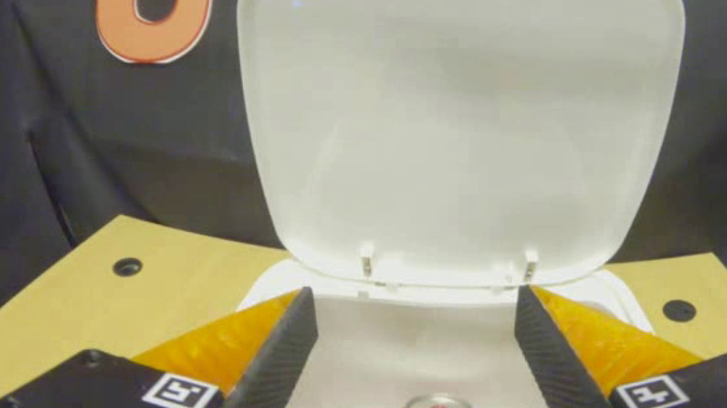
Which is the far one, the spot at [542, 253] or the spot at [618, 356]?
the spot at [542, 253]
How far off is the spot at [486, 241] from whoever took this picture? A rough figure will do.
20cm
What distance separates the spot at [565, 94] from the camera? A rough figure will do.
15cm
How far does the camera sit from the spot at [372, 343]? A rough figure will do.
24cm
How far is the spot at [542, 253] from the spot at [565, 94]? A rough figure will do.
10cm
Q: distance between the spot at [486, 241] and the spot at [432, 97]? A rough figure will do.
9cm
Where along the depth axis is the spot at [470, 187], counting from the camera? A rough figure will do.
19cm
How far back from the lens is the spot at [432, 97]? A rough figure will do.
16cm
